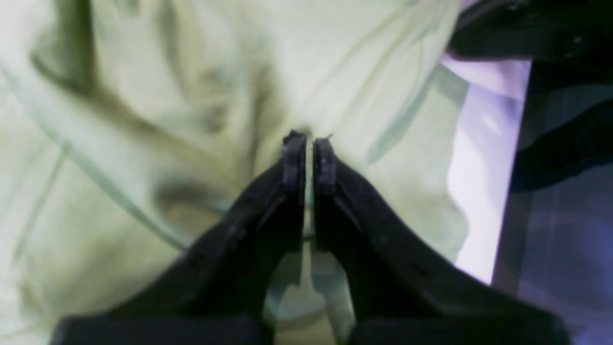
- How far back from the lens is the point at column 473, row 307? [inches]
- approx. 1.9 inches
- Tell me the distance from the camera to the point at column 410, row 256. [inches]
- approx. 2.4 inches
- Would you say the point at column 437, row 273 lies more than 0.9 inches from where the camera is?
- yep
